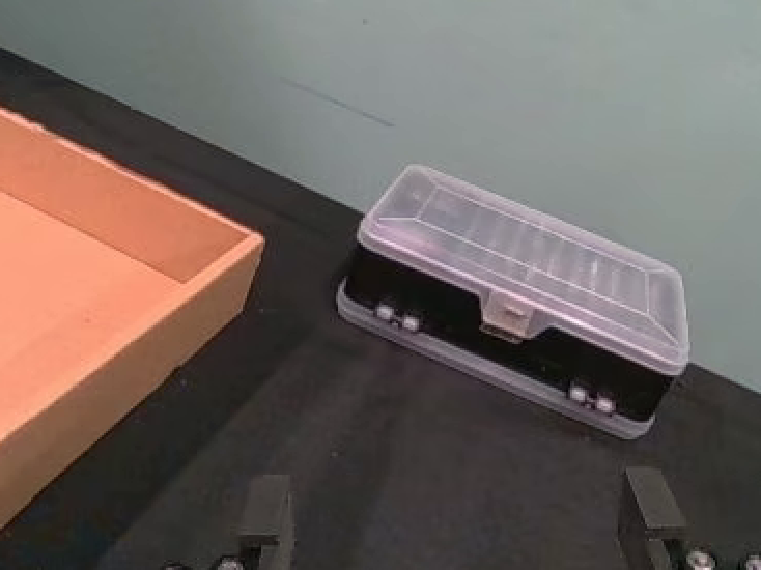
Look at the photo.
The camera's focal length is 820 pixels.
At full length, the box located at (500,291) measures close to 15.1 centimetres.
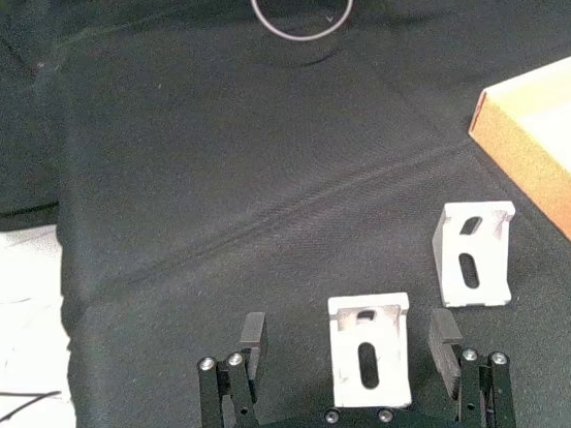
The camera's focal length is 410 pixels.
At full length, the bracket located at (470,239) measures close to 5.4 centimetres.
